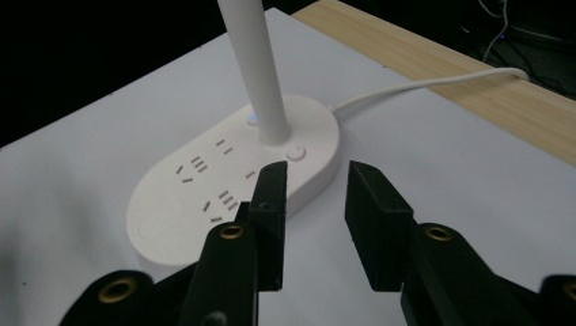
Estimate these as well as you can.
> How far from the camera would you say the spot at 470,181 is (inches)? Tell me briefly.
The depth of the spot at 470,181 is 8.8 inches.
> Can you see the round button? Answer yes or no.
yes
> How far apart, point to point, are the lamp post at 262,75 and the spot at 234,116 (inches)? Tell me briefly.
The distance separating the lamp post at 262,75 and the spot at 234,116 is roughly 3.4 inches.
> Report the depth value at the spot at 158,125. Use inches. Tell me briefly.
The z-distance from the camera to the spot at 158,125 is 12.4 inches.
